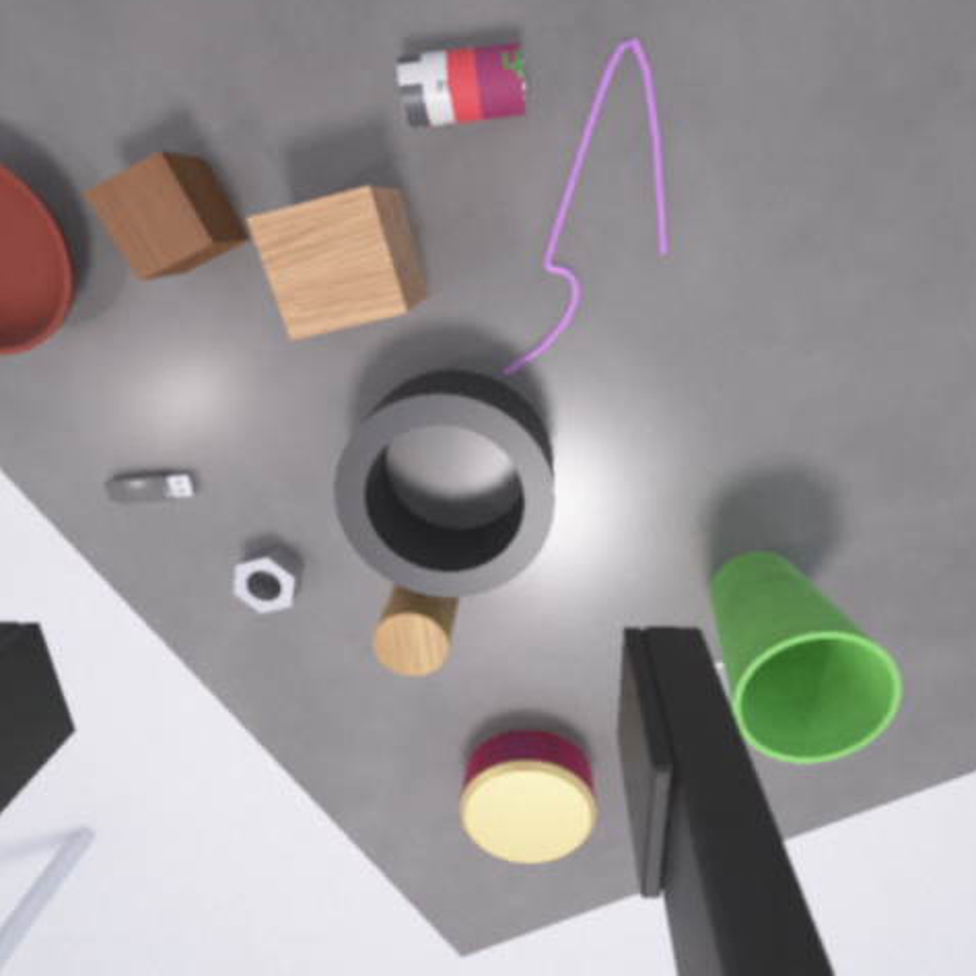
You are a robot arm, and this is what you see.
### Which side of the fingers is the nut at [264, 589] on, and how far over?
left: 12.9 cm

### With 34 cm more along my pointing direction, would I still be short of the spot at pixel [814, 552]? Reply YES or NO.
NO

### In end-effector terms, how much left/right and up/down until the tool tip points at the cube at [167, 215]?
left: 12.7 cm and up: 6.1 cm

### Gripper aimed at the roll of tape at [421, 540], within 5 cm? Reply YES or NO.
NO

